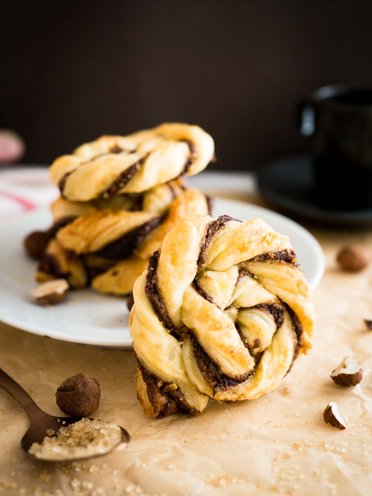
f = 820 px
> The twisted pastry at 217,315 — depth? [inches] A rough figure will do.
Somewhere near 12 inches.
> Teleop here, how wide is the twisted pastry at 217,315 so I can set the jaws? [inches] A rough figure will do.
roughly 3 inches
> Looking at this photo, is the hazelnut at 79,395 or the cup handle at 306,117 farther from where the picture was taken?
The cup handle is farther.
